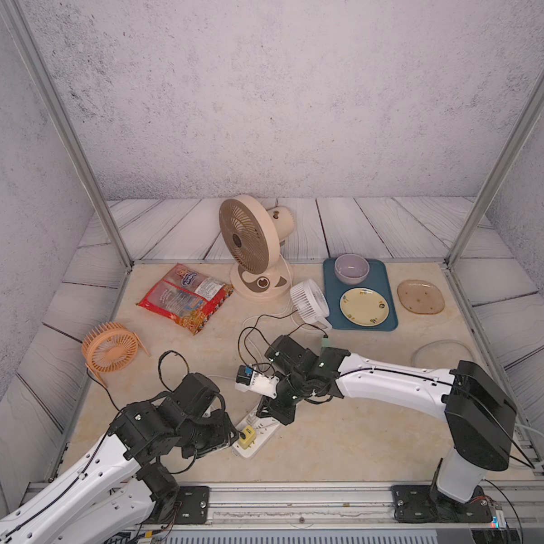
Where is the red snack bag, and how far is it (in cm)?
(189, 298), 107.3 cm
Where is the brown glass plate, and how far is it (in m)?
(419, 297), 1.129 m
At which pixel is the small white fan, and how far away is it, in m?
(309, 300), 0.967 m
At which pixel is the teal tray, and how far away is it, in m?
(370, 304), 1.095 m
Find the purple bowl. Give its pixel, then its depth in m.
(351, 268), 1.167 m
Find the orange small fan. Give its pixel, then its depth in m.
(110, 346), 0.891 m
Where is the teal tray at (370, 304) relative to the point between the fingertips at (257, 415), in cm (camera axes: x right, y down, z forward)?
35.0, -23.5, 31.2
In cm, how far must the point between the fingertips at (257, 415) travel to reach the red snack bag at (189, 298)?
44.7
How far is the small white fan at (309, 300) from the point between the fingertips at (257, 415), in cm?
34.5
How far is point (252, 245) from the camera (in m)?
0.946
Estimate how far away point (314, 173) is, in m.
1.017
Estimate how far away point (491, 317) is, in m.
1.070
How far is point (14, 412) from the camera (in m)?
0.719
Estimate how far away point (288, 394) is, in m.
0.694
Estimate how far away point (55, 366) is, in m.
0.856
